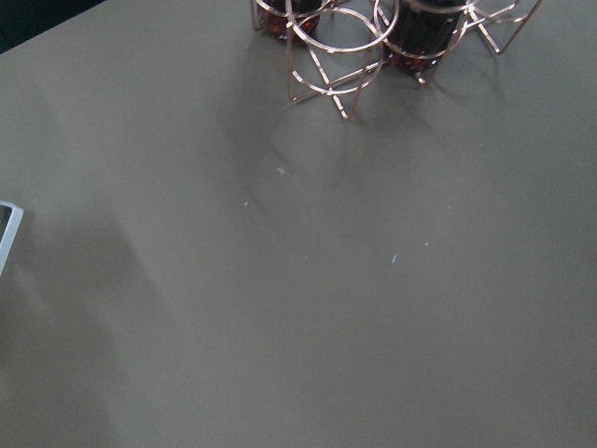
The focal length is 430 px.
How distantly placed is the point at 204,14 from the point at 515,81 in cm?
33.5

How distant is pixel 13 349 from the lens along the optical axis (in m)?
0.381

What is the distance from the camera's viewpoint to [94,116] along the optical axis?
1.416 feet

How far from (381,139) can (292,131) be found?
0.292 ft

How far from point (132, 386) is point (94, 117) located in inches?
10.27

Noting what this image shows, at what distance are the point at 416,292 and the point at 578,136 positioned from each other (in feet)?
0.777

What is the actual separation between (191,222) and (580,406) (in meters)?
0.389

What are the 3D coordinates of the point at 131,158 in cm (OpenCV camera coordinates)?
(-16.3, -6.7, 42.3)

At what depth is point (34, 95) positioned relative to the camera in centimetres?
43.5

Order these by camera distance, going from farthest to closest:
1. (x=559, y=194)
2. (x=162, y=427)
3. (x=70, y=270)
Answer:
(x=559, y=194)
(x=70, y=270)
(x=162, y=427)

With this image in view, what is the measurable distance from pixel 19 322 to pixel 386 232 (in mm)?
344

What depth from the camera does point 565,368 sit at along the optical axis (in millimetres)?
391

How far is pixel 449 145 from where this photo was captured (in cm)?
43.5

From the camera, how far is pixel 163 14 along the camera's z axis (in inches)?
18.10

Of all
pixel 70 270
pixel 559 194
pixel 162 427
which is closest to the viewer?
pixel 162 427

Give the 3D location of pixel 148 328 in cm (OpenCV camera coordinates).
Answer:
(-13.4, 9.1, 38.8)

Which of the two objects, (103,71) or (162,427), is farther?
(103,71)

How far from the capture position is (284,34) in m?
0.451

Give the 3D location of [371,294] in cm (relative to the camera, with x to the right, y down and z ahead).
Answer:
(6.7, 6.3, 40.0)

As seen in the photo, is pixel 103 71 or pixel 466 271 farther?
pixel 103 71

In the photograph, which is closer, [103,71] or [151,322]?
[151,322]

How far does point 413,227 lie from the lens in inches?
16.37

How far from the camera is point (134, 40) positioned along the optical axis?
45.2 centimetres
